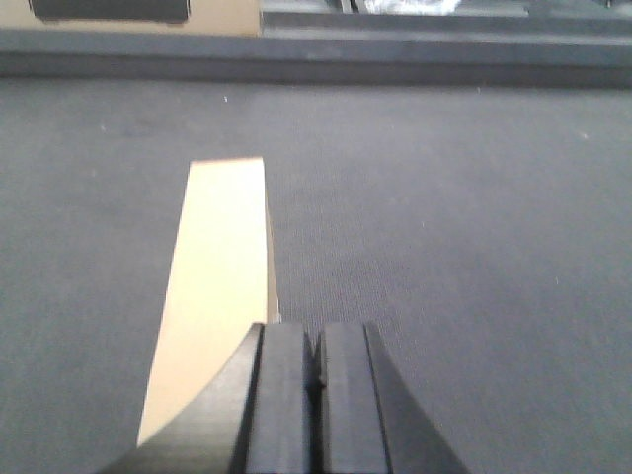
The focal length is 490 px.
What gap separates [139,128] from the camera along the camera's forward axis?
0.706 m

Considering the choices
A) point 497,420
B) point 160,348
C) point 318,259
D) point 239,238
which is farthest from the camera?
point 318,259

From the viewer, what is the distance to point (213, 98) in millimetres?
796

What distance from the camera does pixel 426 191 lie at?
60.8cm

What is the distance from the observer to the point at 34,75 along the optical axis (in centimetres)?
83.4

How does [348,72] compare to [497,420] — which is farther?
[348,72]

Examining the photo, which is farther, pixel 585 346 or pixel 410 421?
pixel 585 346

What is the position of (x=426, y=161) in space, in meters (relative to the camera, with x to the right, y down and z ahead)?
(0.161, -0.075, 0.664)

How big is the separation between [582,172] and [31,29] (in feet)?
2.798

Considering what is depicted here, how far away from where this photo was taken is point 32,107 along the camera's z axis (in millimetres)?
751

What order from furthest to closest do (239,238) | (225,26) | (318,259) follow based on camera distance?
(225,26) > (318,259) > (239,238)

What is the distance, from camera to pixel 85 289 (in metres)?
0.458

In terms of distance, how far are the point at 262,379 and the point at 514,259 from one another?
474 millimetres

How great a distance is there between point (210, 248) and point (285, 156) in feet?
1.381

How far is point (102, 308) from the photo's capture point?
1.446 ft

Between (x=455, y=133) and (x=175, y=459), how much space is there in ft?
2.361

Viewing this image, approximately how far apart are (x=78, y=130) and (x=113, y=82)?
0.171 metres

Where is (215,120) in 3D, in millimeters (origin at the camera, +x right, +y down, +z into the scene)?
(-137, -144, 734)

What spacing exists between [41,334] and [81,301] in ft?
0.137

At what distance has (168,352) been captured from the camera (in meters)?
0.209

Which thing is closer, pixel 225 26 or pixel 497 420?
pixel 497 420

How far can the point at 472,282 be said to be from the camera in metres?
0.483

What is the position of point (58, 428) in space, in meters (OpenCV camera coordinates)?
(-0.178, 0.151, 0.353)
